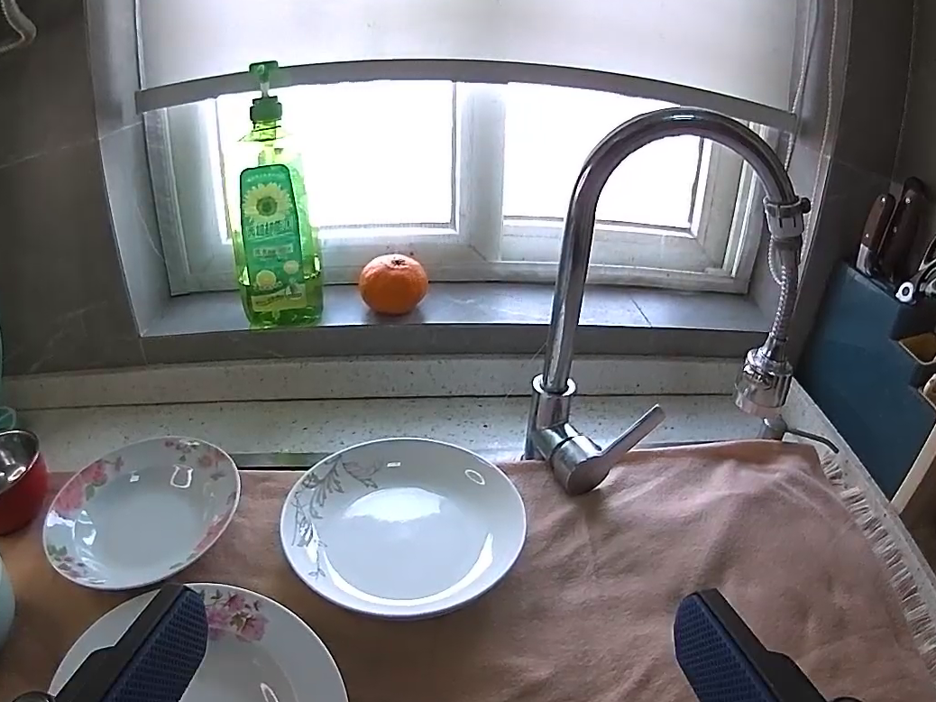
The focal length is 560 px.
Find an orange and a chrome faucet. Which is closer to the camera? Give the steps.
Orange: at (391, 285), depth ≈ 57.7 cm
Chrome faucet: at (566, 306), depth ≈ 41.3 cm
Comparison: 41.3 < 57.7
Closer to the camera: chrome faucet
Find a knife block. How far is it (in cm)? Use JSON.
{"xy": [876, 352], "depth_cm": 47.4}
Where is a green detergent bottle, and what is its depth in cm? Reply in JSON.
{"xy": [278, 235], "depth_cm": 51.6}
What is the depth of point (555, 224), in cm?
68.2
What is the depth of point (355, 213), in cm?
66.2
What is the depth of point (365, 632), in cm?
35.0
